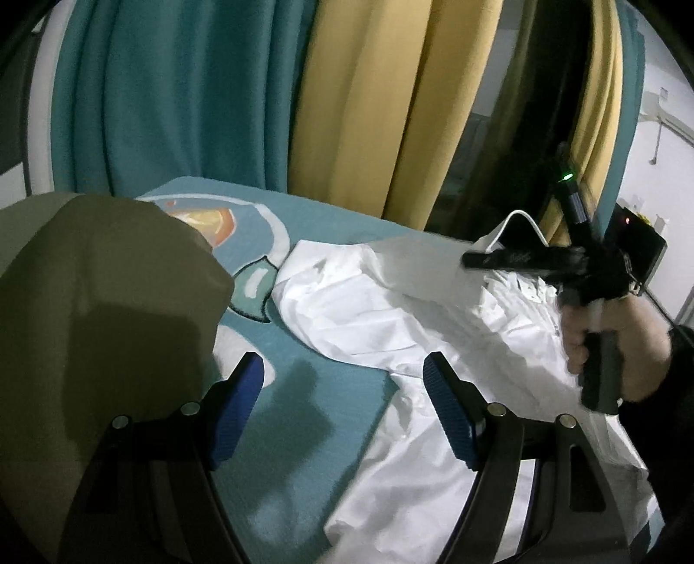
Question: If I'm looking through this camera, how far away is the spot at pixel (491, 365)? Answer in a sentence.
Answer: The photo places the spot at pixel (491, 365) at a depth of 23.0 centimetres.

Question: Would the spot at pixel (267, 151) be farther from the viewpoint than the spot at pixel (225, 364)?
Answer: yes

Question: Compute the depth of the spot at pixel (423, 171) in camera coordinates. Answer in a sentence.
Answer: The camera is separated from the spot at pixel (423, 171) by 45.2 centimetres.

